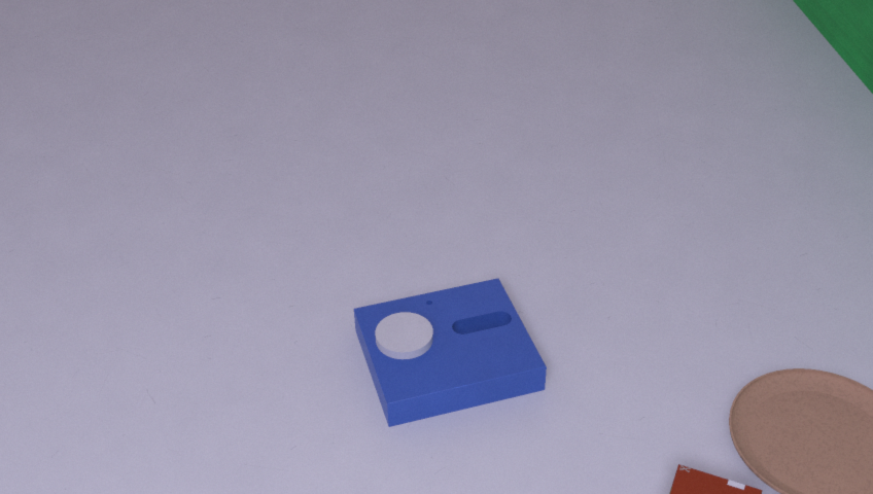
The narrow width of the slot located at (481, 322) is 19 mm.
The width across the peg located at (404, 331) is 50 mm.
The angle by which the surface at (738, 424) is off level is 23°.
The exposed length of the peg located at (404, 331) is 8 mm.
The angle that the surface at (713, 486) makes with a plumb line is 90°.
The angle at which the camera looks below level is 39°.
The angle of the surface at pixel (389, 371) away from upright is 90°.
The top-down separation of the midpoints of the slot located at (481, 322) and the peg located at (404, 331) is 70 mm.
